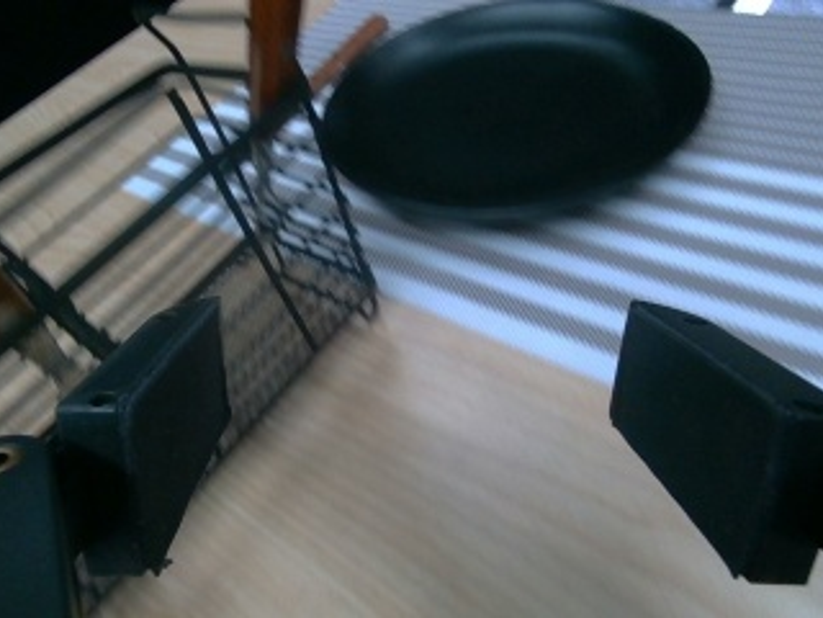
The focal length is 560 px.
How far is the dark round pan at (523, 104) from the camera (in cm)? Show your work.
True span ≈ 20.3 cm
Edges: (327, 110), (703, 110)
Span in pixels = 703 − 327 = 376 px
Distance = focal length × true span / span in pixels = 560 × 20.3 / 376 = 30.2 cm
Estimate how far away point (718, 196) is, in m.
0.27
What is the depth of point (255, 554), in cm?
21.4
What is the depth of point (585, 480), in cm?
20.5
